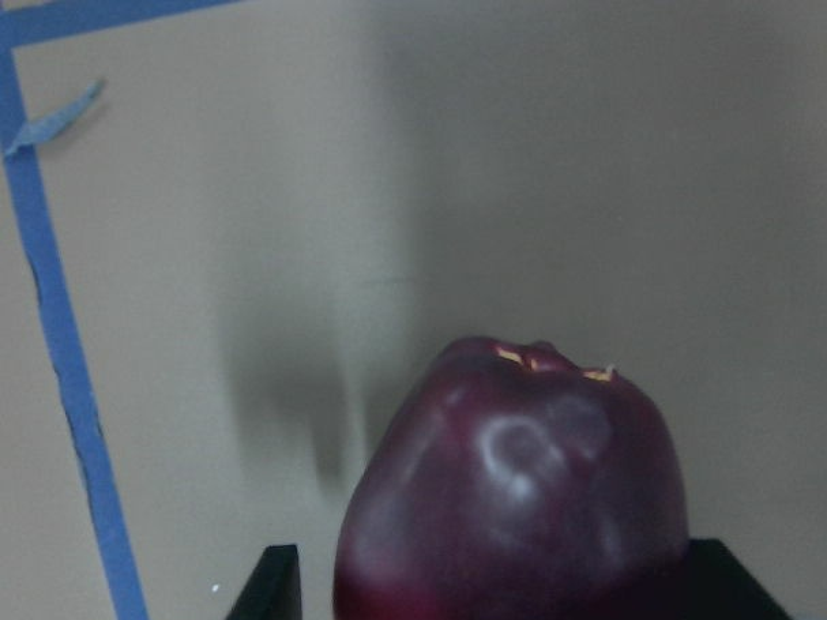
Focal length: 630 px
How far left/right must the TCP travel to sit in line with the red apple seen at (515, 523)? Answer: right 0.4 cm
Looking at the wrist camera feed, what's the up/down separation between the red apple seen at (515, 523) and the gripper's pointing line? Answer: up 1.9 cm
